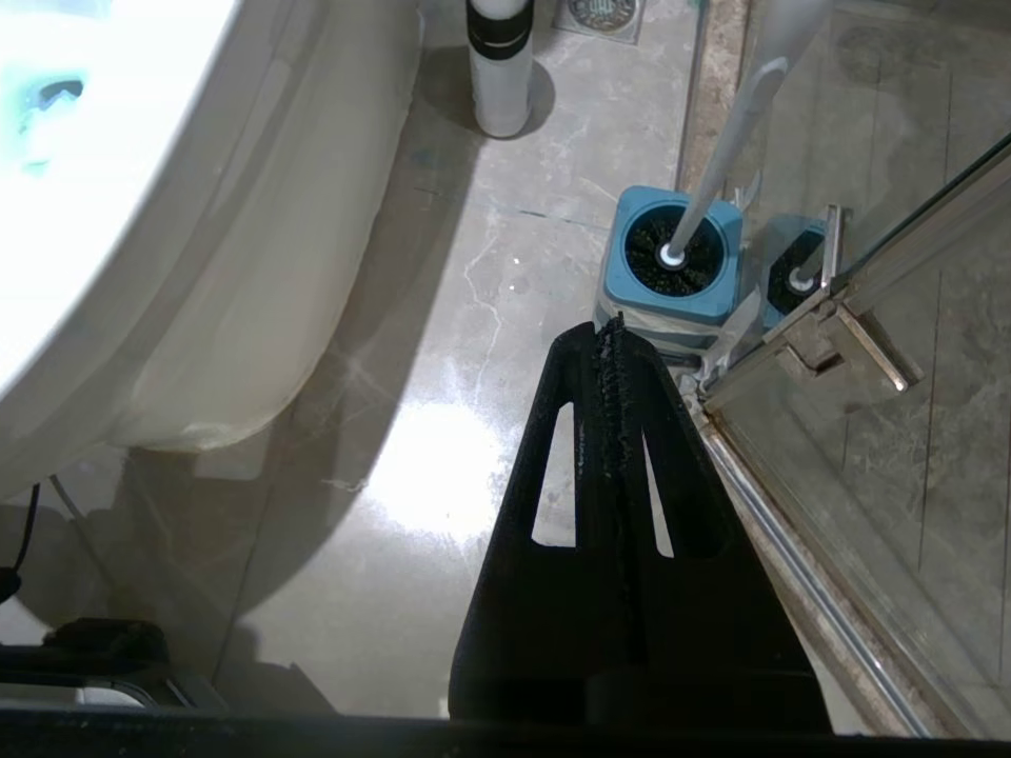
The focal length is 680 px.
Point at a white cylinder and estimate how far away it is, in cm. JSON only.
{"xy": [501, 93], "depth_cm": 67.2}
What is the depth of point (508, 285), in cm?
70.8
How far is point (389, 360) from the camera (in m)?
0.681
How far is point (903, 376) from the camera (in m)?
0.339
